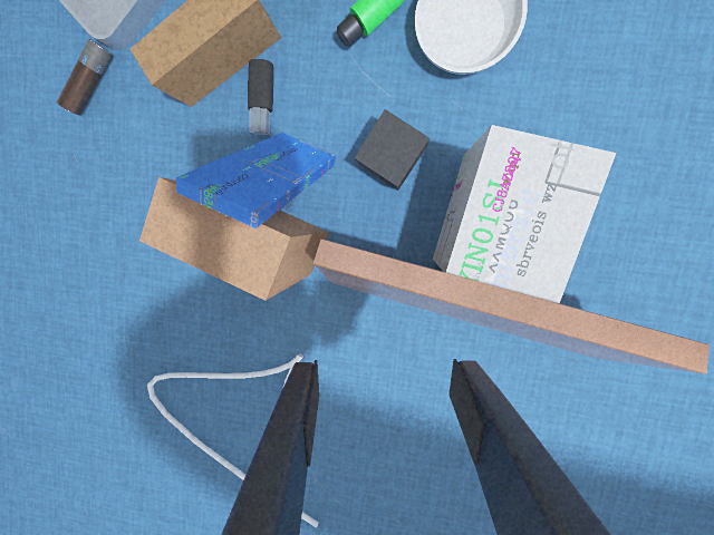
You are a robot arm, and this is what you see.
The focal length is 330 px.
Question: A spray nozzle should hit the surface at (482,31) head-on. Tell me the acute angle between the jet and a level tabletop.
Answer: around 90 degrees

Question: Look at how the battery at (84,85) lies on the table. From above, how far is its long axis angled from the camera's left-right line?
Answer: around 51 degrees

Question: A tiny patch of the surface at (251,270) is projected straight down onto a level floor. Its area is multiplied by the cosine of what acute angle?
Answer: around 0 degrees

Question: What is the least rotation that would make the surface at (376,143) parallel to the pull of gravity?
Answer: around 90 degrees

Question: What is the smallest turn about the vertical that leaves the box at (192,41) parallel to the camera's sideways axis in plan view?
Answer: around 31 degrees

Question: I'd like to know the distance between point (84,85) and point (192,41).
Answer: around 10 cm

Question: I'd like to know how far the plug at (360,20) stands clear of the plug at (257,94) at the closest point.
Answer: around 5 cm

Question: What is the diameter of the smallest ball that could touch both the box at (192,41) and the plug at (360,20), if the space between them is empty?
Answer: around 4 cm

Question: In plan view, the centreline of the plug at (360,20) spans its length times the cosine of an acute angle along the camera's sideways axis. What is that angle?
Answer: around 38 degrees

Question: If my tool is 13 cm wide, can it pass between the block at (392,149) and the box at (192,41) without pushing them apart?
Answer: no

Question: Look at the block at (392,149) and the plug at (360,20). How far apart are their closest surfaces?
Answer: around 5 cm

